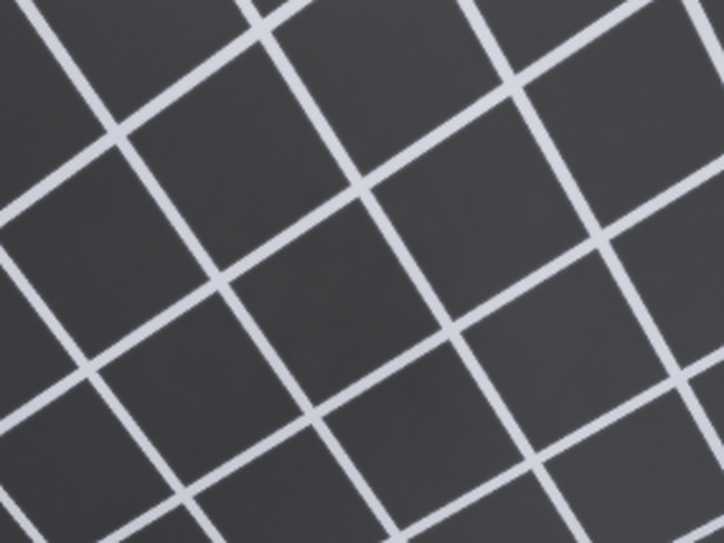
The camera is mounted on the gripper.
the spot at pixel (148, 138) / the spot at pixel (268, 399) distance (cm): 5.0
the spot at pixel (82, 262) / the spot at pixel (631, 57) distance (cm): 9.9
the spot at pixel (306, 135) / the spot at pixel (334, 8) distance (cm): 2.0
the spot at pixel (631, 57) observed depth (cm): 14.0
